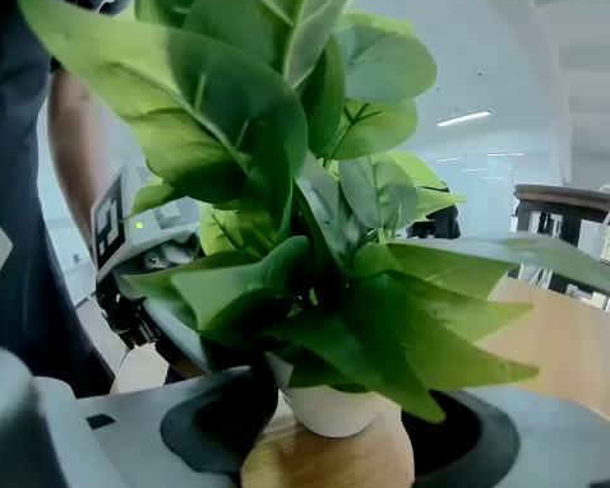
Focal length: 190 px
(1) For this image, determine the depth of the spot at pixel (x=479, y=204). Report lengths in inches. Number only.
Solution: 130.8
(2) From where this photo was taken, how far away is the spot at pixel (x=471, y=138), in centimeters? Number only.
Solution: 322.2
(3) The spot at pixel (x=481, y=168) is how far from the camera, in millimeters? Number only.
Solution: 3181
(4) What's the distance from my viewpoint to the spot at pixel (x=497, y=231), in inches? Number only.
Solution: 117.2
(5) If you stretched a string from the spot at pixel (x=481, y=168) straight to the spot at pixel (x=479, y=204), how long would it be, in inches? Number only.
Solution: 32.4
